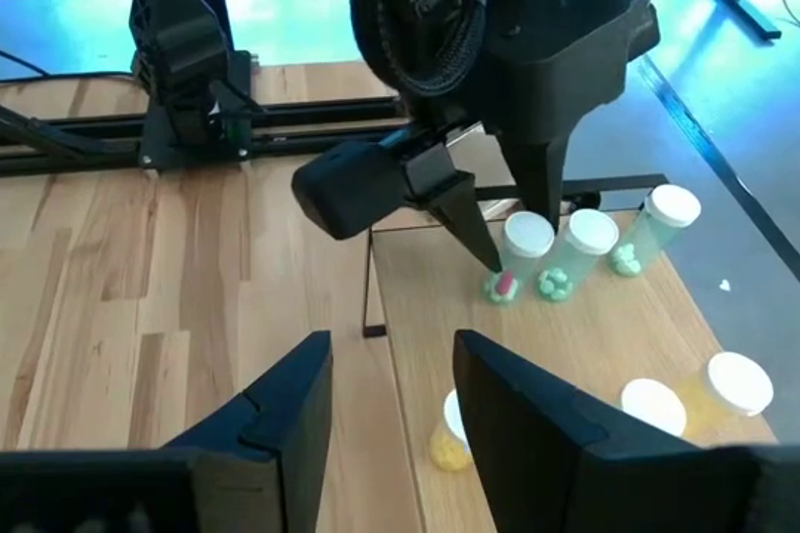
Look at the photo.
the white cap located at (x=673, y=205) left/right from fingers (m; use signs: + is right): 0.17
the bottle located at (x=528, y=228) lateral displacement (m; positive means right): 0.08
